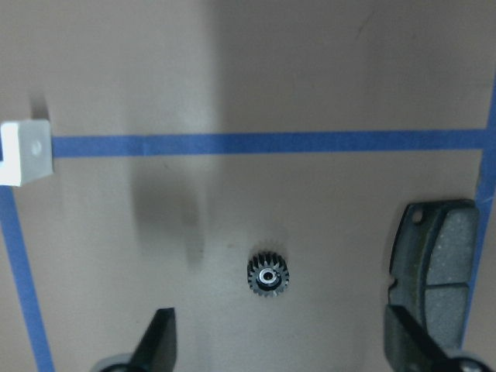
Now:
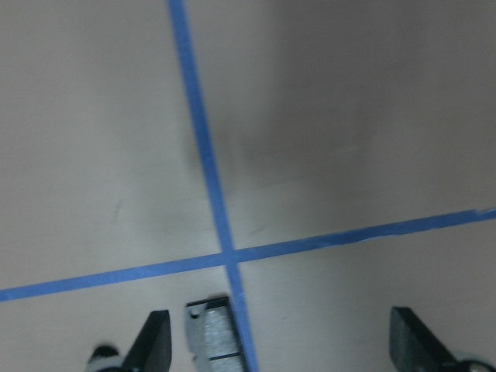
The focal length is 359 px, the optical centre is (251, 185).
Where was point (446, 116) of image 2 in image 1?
out of view
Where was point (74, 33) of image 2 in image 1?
out of view
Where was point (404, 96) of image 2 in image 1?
out of view
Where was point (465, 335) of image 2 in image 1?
out of view
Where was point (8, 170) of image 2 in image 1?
out of view
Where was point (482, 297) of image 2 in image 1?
out of view
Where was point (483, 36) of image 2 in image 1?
out of view
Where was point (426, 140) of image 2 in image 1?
out of view
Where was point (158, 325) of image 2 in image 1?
on the gripper
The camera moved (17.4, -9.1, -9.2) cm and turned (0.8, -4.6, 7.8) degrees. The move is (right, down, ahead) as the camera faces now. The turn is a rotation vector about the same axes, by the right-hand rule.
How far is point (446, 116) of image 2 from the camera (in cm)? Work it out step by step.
In image 1: out of view, so can't triangulate
Estimated depth ≈ 23.6 cm
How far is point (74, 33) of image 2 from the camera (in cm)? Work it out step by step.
In image 1: out of view, so can't triangulate
Estimated depth ≈ 22.2 cm
